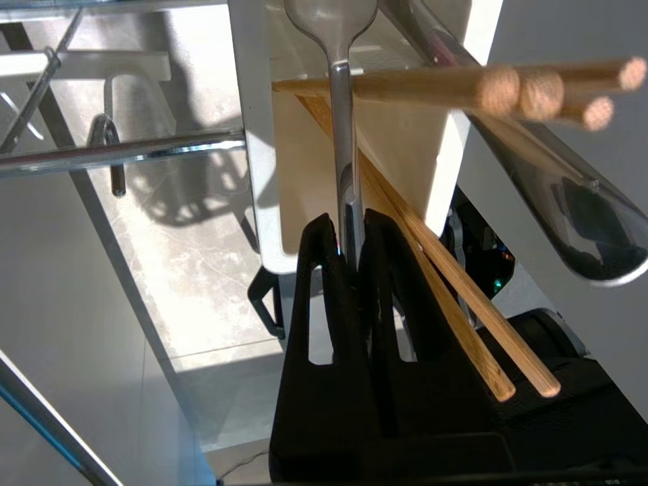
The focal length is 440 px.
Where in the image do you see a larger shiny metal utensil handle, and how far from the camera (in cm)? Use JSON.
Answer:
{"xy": [588, 223], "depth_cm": 11.4}

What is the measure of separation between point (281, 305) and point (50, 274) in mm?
359

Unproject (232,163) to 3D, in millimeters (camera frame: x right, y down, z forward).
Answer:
(-172, -149, 822)

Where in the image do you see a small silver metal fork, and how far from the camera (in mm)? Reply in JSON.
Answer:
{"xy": [342, 127], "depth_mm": 117}

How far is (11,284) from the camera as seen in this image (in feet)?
1.43

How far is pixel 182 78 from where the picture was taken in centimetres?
68.3

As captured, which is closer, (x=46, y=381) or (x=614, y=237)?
(x=614, y=237)

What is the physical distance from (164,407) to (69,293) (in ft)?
1.75

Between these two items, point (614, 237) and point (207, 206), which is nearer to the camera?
point (614, 237)

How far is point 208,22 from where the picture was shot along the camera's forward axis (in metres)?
0.63

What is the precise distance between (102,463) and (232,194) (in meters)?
0.50

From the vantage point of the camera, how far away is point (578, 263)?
11.7cm

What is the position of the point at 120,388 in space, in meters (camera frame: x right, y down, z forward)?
(-0.343, 0.245, 0.724)

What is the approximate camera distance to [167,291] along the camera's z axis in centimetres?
100.5

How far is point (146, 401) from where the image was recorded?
2.846 feet

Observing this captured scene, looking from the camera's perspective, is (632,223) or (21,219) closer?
(632,223)

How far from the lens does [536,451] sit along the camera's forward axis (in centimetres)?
37.7

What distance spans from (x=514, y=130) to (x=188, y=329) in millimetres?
1095

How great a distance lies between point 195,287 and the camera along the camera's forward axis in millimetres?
1015
